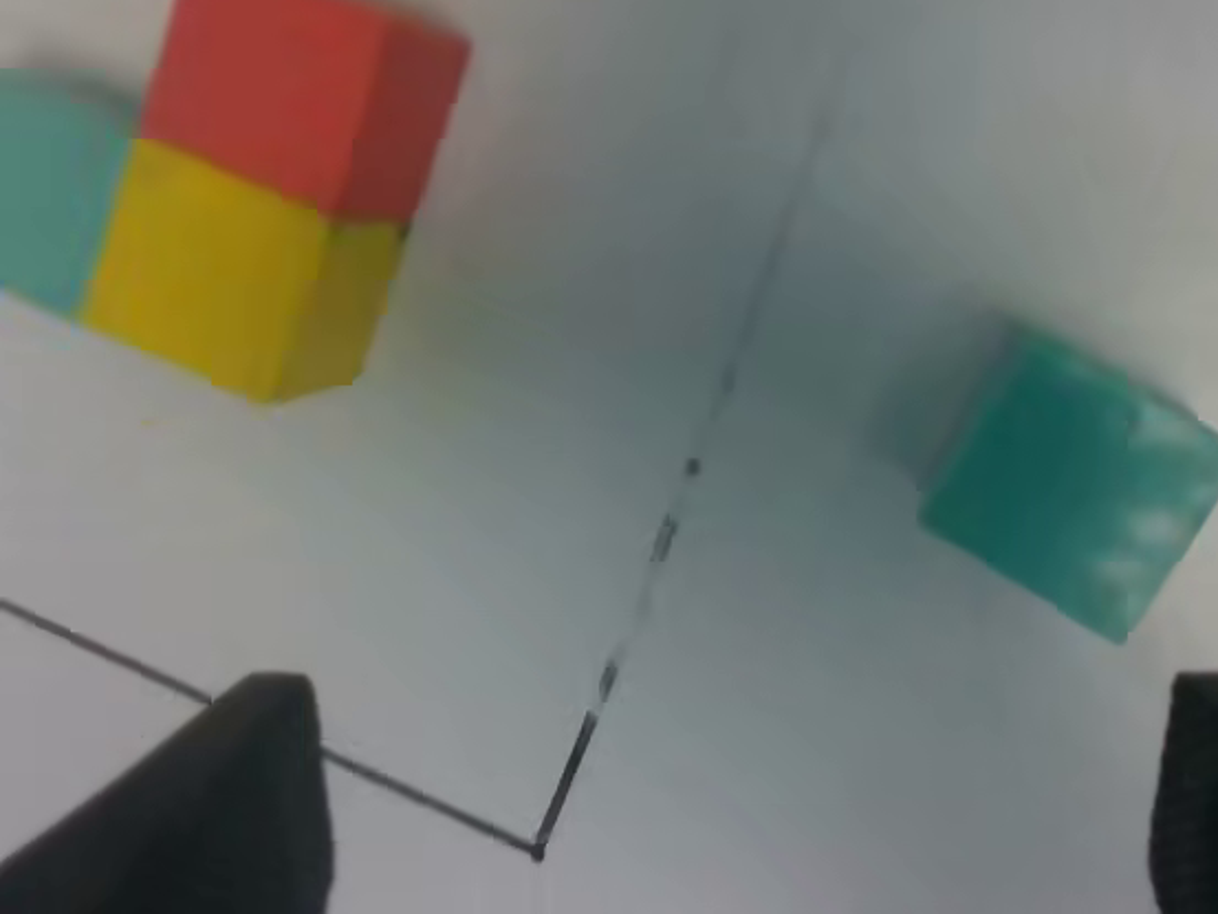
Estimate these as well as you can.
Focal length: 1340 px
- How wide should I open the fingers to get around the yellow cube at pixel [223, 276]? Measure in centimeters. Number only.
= 3.9
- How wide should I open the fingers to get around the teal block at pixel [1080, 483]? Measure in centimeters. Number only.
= 4.1
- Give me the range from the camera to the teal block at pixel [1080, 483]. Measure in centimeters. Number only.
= 23.2
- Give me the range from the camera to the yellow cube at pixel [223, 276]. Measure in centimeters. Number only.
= 26.6
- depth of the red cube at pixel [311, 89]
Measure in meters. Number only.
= 0.258
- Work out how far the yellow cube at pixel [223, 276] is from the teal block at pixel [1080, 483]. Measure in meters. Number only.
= 0.168
